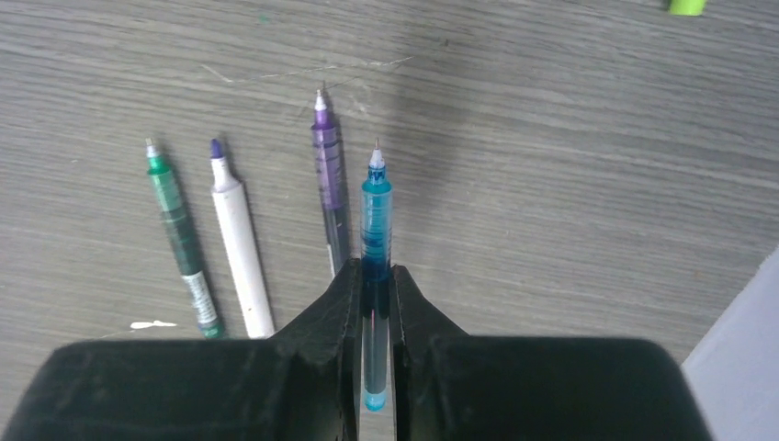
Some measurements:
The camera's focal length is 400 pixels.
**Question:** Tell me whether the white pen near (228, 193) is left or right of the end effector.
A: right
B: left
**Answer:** B

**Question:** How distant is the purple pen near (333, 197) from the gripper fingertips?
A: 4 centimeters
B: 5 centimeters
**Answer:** A

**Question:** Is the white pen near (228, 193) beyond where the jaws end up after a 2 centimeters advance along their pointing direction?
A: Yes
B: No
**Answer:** A

